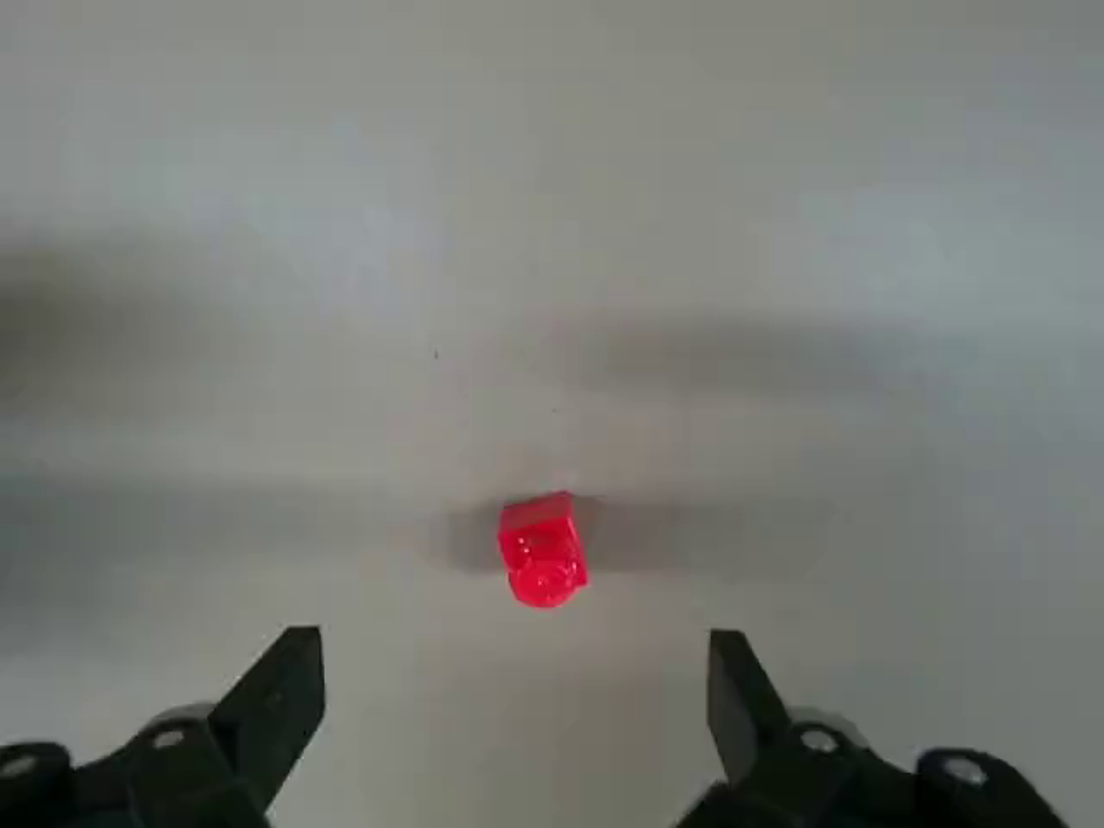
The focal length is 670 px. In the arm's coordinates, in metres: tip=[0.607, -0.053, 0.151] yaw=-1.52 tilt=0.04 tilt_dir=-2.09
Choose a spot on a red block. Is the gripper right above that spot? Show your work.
Red block: at (539, 539)
Spot straight below the gripper: (530, 483)
Offset right in the image ≈ 0.003 m
Offset up in the image ≈ -0.014 m
Image right, in the arm's axes = (cos(yaw), sin(yaw)) = (cos(-1.52), sin(-1.52)) = (0.051, -0.999)
Image up, in the arm's axes = (-sin(yaw), cos(yaw)) = (0.999, 0.051)
Move = offset right × image right + offset up × image up = 0.003 × (0.051, -0.999) + (-0.014) × (0.999, 0.051) = (-0.014, -0.004) m
Target = tip + move = (0.607, -0.053) + (-0.014, -0.004) = (0.593, -0.057) m
Distance to move = √((-0.014)² + (-0.004)²) = 0.015 m
Lined up (within 0.02 m)? 0.015 < 0.02, so yes
